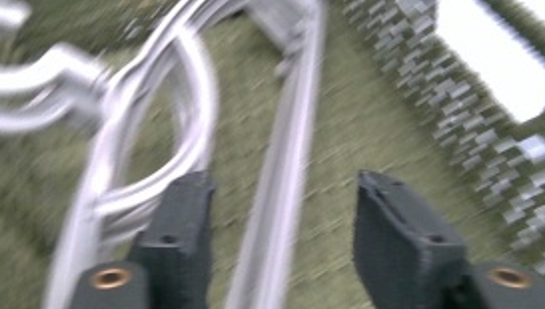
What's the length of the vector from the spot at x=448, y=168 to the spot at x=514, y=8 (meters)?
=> roughly 0.107 m
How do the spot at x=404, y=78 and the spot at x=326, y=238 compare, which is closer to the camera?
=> the spot at x=326, y=238
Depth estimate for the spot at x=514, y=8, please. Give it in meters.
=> roughly 0.189 m
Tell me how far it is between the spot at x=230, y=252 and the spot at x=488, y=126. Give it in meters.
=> roughly 0.151 m
